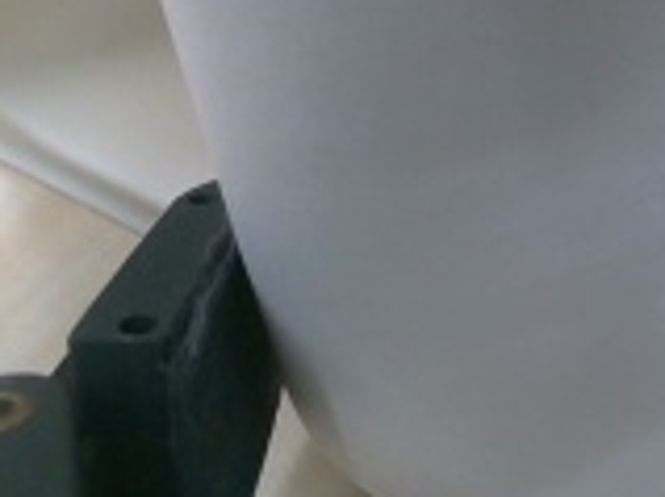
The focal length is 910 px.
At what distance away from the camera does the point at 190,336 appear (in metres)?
0.075

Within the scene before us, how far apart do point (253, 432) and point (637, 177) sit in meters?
0.050

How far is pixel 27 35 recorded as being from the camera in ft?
0.443

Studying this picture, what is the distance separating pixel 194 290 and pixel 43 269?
0.077 metres

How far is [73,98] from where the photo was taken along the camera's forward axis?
0.144 metres

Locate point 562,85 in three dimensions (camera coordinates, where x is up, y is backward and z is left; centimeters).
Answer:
(0.9, -4.6, -1.2)

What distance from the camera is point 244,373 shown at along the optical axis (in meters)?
0.085

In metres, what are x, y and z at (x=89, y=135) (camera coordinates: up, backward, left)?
(0.017, -0.143, 0.037)

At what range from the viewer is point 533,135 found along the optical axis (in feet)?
0.162

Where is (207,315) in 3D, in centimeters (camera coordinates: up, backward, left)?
(-0.5, -7.7, 1.0)

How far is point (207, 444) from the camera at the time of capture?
0.078 m

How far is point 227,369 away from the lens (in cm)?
8.1

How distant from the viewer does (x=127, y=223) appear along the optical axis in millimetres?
141

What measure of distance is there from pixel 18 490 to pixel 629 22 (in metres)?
0.047

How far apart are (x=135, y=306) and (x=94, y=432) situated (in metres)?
0.010

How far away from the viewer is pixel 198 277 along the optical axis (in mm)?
80
